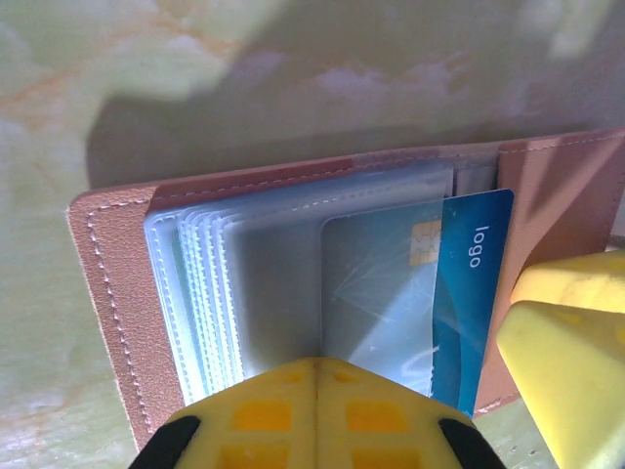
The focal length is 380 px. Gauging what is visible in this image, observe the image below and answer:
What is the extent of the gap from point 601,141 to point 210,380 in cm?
13.2

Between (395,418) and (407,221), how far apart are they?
0.04m

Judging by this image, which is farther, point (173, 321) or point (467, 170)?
point (467, 170)

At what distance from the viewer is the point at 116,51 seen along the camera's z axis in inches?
2.63

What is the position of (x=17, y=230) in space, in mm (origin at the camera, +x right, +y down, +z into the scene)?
(-55, -1, 71)

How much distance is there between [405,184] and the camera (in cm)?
8.5

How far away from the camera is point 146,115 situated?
7.2cm

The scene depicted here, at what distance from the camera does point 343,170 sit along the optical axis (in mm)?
88

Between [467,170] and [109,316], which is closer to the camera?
[109,316]

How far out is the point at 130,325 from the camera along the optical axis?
0.08 metres

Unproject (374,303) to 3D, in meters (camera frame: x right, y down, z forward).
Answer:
(0.015, 0.017, 0.093)

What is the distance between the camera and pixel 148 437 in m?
0.09

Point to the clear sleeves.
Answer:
[226, 294]

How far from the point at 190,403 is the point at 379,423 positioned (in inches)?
1.95

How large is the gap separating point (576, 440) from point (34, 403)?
4.66 inches

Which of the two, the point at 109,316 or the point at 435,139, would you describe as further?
the point at 435,139

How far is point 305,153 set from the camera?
0.09 m

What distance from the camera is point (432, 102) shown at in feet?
0.32
